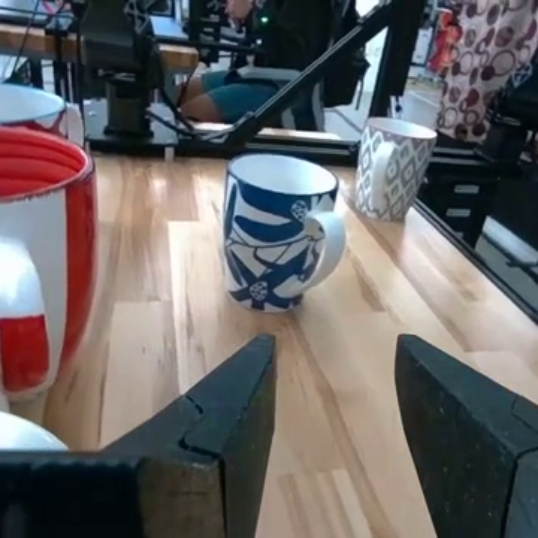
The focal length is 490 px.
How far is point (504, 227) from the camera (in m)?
2.715
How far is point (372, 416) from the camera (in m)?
0.308
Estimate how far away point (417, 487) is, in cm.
26.6
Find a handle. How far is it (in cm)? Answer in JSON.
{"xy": [8, 269], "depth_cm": 15.7}
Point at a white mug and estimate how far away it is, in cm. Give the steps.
Position in the image: (396, 144)
Opposite edges: (375, 217), (404, 121)
Size in pixels = sqrt((404 - 375)^2 + (217 - 121)^2) = 100 px
Physical size: about 11.7 cm
Distance = focal length * physical size / size in pixels = 490 * 11.7 / 100 = 57.3 cm
